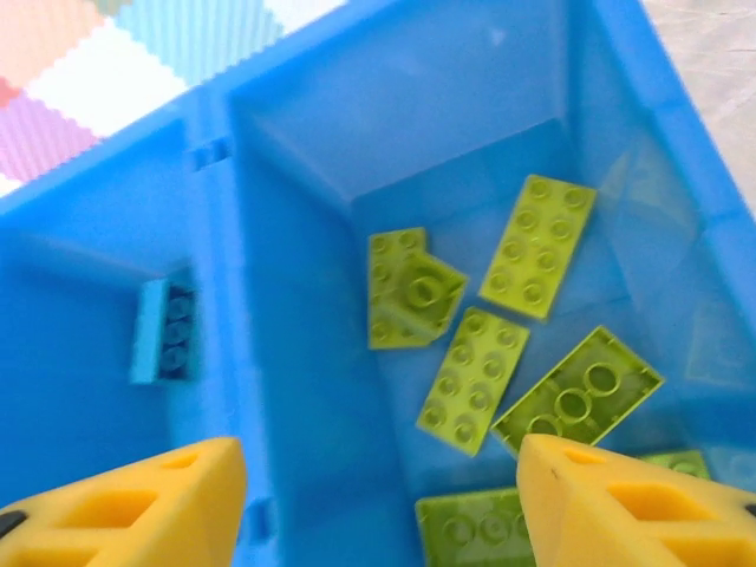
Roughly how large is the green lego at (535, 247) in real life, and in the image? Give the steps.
Actual span ≈ 6.4 cm
Opposite edges: (510, 308), (563, 182)
Span in the image = √((563 − 510)² + (308 − 182)²) = 137 px
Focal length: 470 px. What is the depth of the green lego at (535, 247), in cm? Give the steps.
Depth = focal length × actual span / span in the image = 470 × 6.4 / 137 = 22.0 cm
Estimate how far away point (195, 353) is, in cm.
30.0
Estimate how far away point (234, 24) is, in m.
0.33
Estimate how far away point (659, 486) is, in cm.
6.9
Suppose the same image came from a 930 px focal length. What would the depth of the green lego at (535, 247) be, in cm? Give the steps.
Depth = focal length × actual span / span in the image = 930 × 6.4 / 137 = 43.4 cm
